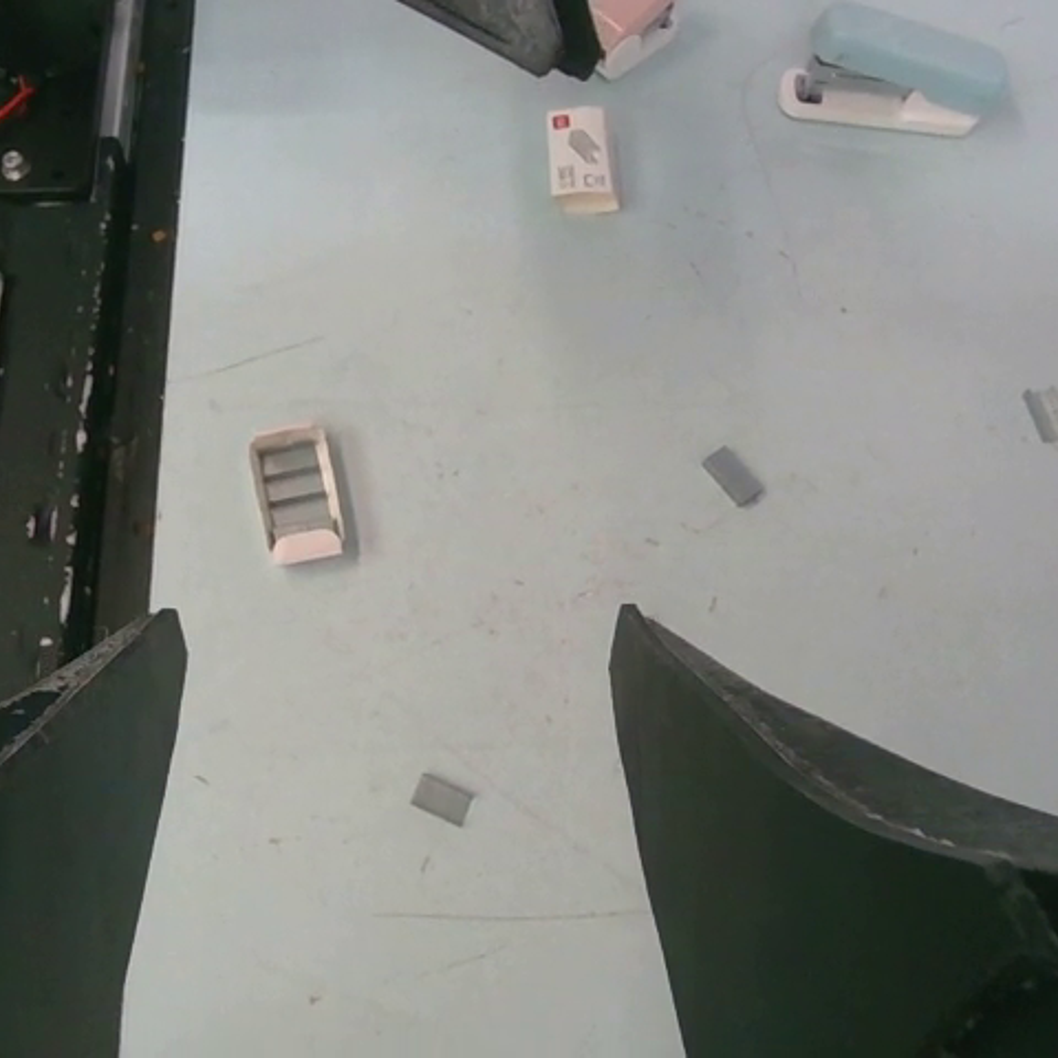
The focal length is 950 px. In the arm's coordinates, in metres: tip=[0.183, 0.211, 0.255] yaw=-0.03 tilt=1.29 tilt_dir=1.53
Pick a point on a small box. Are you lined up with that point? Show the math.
Small box: at (580, 175)
Where the gripper would land if lowered straight down: (380, 810)
Gap right in the picture ~ 0.097 m
Gap up in the picture ~ 0.302 m
Picture right, in the arm's axes = (cos(yaw), sin(yaw)) = (cos(-0.03), sin(-0.03)) = (1.000, -0.030)
Picture up, in the arm's axes = (-sin(yaw), cos(yaw)) = (0.030, 1.000)
Move = gap right * picture right + gap up * picture up = 0.097 * (1.000, -0.030) + 0.302 * (0.030, 1.000) = (0.106, 0.299) m
New position = tip + move = (0.183, 0.211) + (0.106, 0.299) = (0.289, 0.510) m
Length of the move = sqrt(0.106**2 + 0.299**2) = 0.317 m
Lined up (within 0.02 m)? 0.317 >= 0.02, so no
